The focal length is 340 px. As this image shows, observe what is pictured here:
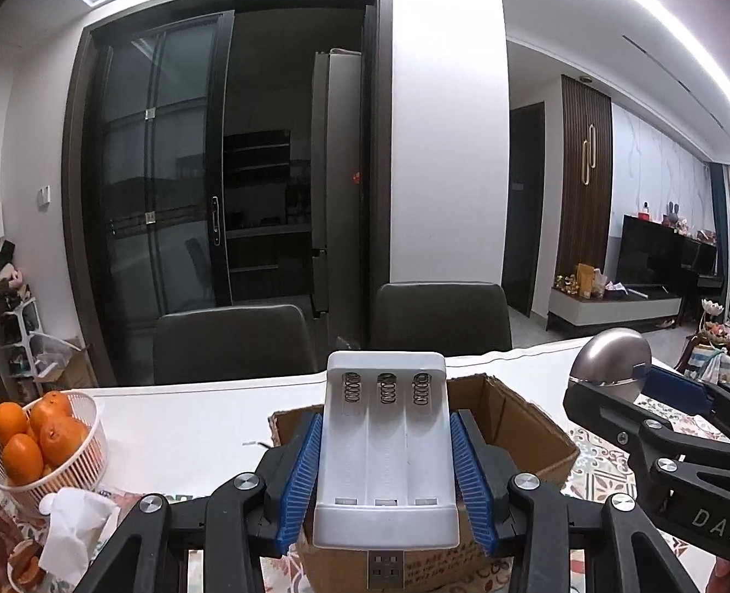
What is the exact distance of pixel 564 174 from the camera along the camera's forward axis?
233.7 centimetres

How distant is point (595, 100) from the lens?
215.1cm

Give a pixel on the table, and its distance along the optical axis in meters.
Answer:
(187, 427), 0.473 meters

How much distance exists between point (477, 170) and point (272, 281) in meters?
2.406

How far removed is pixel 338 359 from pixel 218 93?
5.155 ft

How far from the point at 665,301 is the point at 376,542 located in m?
3.894

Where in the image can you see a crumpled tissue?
[75,525]

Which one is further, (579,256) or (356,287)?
(579,256)

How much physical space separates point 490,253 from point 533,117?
2.077 metres

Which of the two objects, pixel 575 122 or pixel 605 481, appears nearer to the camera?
pixel 605 481

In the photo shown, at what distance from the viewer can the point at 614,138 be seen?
7.510 feet

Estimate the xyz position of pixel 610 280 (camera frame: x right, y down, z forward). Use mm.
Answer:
(2388, -222, 2659)

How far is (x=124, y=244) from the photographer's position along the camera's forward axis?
4.297 feet

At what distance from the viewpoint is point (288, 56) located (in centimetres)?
261.9

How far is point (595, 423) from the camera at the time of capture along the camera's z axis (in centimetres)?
10.7

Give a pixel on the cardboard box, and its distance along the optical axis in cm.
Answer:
[521,432], 29.1 cm

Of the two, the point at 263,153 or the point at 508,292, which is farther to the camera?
the point at 508,292

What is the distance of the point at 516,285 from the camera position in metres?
3.240

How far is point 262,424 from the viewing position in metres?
0.494

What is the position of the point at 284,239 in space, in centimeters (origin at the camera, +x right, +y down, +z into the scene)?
(-79.8, -57.2, 323.1)
